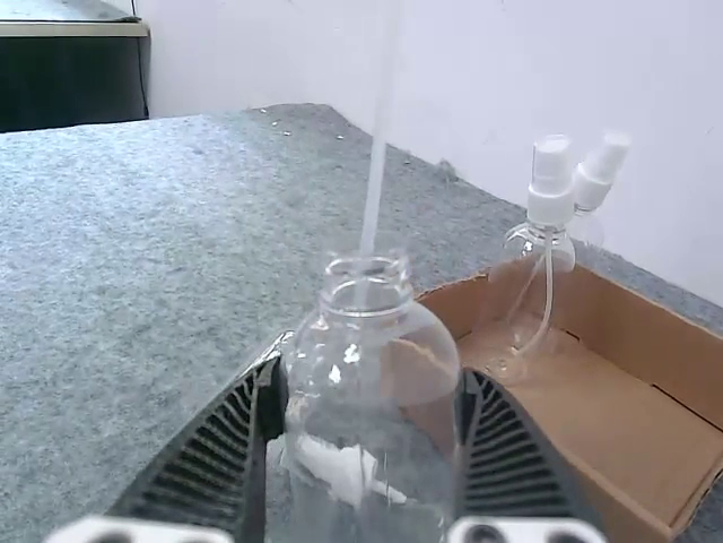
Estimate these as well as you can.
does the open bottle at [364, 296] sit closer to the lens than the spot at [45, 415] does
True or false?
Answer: true
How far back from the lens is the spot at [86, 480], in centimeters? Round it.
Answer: about 23 centimeters
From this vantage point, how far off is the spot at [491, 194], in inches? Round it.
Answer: about 22 inches
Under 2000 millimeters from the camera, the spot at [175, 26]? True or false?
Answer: true
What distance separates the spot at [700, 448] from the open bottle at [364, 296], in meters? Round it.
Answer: about 0.27 meters
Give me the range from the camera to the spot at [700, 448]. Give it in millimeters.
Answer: about 290 millimeters
